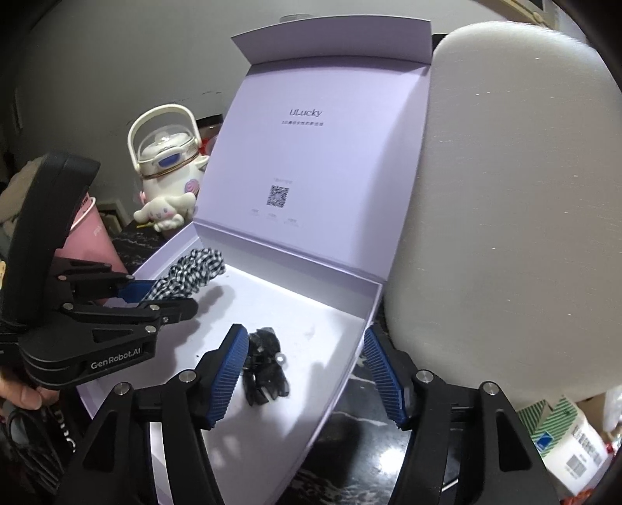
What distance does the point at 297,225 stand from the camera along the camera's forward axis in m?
0.204

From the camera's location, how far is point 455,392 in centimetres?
6.7

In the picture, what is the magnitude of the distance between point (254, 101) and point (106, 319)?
25.9 centimetres

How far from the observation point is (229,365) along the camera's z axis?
88mm

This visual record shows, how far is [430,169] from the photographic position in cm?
14.9

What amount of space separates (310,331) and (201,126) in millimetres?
441

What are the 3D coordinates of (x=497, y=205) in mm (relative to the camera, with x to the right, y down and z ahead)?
(100, -31, 94)

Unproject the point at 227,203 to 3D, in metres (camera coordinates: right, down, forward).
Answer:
(-0.082, -0.064, 0.235)

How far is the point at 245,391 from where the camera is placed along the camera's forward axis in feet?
0.560

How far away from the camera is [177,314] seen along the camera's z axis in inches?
6.13

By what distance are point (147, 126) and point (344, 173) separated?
609mm

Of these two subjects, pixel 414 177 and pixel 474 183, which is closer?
pixel 474 183

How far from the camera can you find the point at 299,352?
7.87 inches

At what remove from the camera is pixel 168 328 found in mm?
219

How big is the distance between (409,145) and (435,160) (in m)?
0.032

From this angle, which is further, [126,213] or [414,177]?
[126,213]

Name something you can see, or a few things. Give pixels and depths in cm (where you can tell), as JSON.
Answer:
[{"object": "green-striped carton", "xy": [564, 439]}, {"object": "box lid", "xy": [311, 155], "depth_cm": 19.8}]

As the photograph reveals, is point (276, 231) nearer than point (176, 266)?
No
